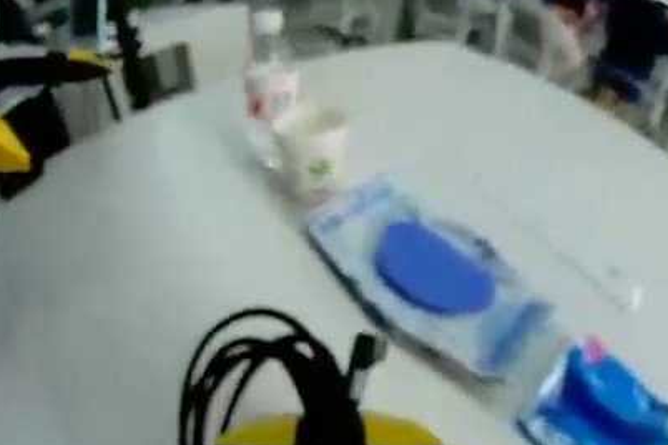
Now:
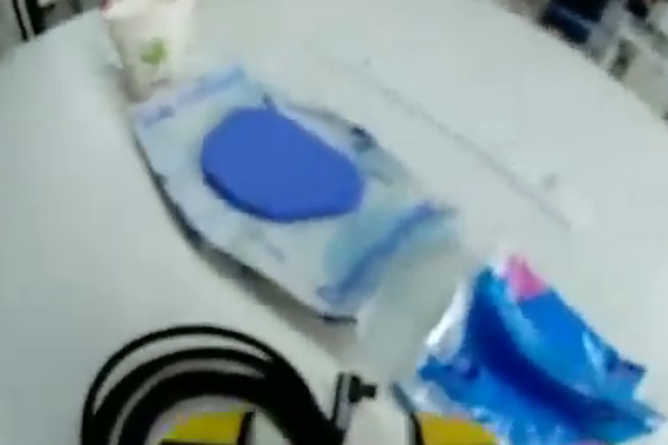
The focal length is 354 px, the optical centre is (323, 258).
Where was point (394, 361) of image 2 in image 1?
[519, 405]
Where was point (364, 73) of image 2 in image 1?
[476, 185]
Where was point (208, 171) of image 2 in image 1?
[387, 275]
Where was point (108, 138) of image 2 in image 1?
[282, 234]
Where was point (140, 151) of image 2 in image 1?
[320, 253]
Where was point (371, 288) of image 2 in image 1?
[511, 360]
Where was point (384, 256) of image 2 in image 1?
[516, 341]
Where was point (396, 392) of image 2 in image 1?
[519, 427]
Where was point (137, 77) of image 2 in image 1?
[301, 182]
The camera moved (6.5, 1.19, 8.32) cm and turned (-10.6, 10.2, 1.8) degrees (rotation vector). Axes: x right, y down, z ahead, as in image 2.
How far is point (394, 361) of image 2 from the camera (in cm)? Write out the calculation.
Same point in image 1: (519, 405)
Lens distortion: too large to triangulate
Depth ≈ 15.3 cm
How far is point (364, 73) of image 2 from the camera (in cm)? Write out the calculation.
Same point in image 1: (476, 185)
Lens distortion: too large to triangulate
Depth ≈ 28.6 cm
